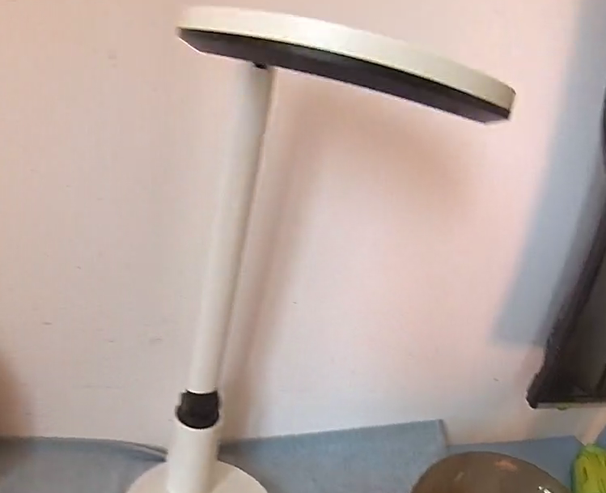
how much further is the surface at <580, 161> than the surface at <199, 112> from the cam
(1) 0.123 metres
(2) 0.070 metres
1
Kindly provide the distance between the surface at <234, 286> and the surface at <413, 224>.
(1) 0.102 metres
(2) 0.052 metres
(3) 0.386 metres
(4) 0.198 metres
4
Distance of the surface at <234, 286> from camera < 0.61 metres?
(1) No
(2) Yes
2
